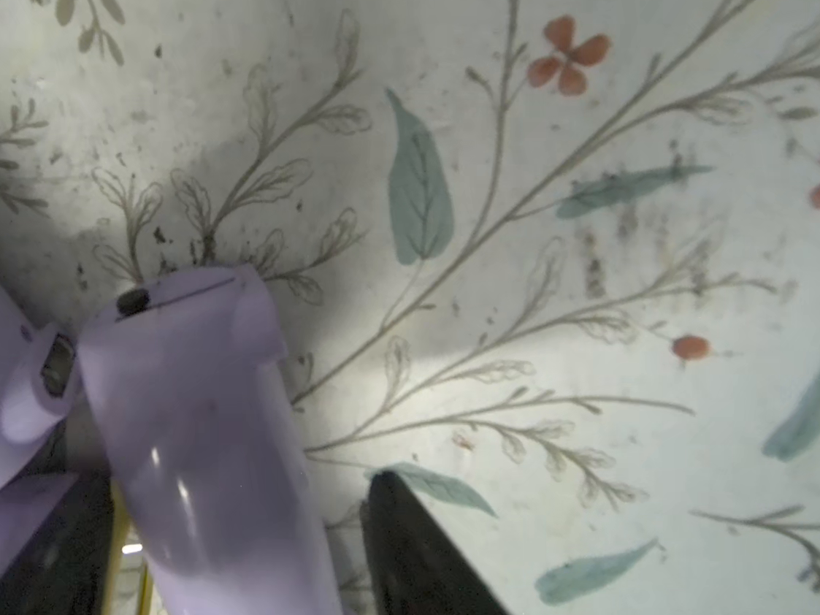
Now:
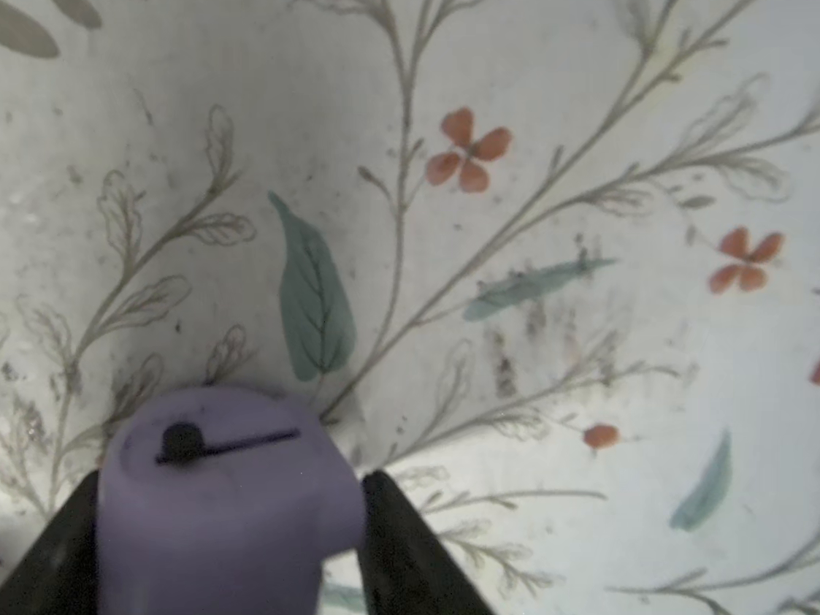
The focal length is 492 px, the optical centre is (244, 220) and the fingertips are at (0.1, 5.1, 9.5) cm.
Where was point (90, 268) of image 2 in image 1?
[232, 148]
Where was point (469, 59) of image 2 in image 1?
out of view
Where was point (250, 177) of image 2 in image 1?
[370, 74]
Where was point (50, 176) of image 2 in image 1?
[207, 67]
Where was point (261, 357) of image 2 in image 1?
[368, 239]
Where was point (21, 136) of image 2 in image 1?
[188, 33]
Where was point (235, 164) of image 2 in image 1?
[358, 62]
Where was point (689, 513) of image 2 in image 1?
[785, 442]
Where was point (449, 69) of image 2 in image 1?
out of view
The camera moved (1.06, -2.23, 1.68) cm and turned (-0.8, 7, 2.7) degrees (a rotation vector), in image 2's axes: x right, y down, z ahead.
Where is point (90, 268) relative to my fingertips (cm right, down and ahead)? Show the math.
Match in image 1: (232, 148)
Lens distortion: small
Corrected for the turn = (232, 148) rotated by (0.8, -7, -2.7) degrees = (168, 142)
Shift in y = 142 - 268 = -126 px
Pixels from centre = 142 - 220 = -78 px
Depth = (focal length · move down - pixels from centre · move ahead) / shift = (492 · (-2.23) - (-78) · 1.68) / (-126) = (-1097.16 - (-131.04)) / (-126) = -966.12 / (-126) = 7.7 cm
Right of the camera = (x - centre x) · depth / focal length = (90 - 244) · 7.7 / 492 = -2.4 cm
Down from the camera = (y - centre y) · depth / focal length = (268 - 220) · 7.7 / 492 = 0.8 cm
Offset = (right, down, depth) - fingertips = (-2.4, 0.8, 7.7) - (0.1, 5.1, 9.5) = (-2.5, -4.3, -1.8) cm
Between the fingers? no
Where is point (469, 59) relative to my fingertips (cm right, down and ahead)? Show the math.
Match in image 1: out of view, so can't triangulate
Depth by eye ≈ 7.9 cm
Right of the camera ≈ 3.6 cm
Down from the camera ≈ -2.4 cm
Offset = (right, down, depth) - fingertips = (3.6, -2.4, 7.9) - (0.1, 5.1, 9.5) = (3.5, -7.5, -1.6) cm
Between the fingers? no
